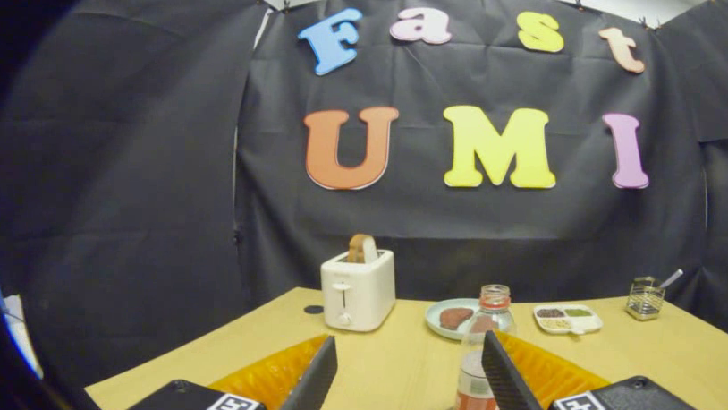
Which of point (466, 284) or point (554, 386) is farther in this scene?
point (466, 284)

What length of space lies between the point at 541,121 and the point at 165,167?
1048 mm

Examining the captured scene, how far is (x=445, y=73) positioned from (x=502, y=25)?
28.0 cm

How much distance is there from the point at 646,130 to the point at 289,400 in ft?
3.270

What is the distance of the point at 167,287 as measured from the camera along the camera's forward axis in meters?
0.688

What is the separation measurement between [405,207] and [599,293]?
0.627m

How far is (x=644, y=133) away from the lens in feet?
1.724

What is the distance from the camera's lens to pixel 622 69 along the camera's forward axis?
52.9 centimetres

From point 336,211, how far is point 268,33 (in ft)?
2.655

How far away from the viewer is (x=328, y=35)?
2.623 ft

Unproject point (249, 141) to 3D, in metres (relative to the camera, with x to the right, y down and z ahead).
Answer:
(-0.379, -0.239, 0.897)

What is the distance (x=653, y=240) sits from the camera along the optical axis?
1.719ft

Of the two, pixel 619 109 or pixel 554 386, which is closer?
pixel 554 386

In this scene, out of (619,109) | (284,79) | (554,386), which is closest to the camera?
(554,386)

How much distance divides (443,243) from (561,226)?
0.322 meters

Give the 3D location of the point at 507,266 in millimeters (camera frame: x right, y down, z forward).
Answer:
(370, 181, 680)

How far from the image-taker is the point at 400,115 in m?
0.762

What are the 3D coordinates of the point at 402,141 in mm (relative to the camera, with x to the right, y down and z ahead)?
(97, -194, 764)

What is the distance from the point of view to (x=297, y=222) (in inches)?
34.15

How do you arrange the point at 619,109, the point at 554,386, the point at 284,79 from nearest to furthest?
the point at 554,386 < the point at 619,109 < the point at 284,79

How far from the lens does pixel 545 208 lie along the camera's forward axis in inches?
25.58

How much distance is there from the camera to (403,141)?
0.763m
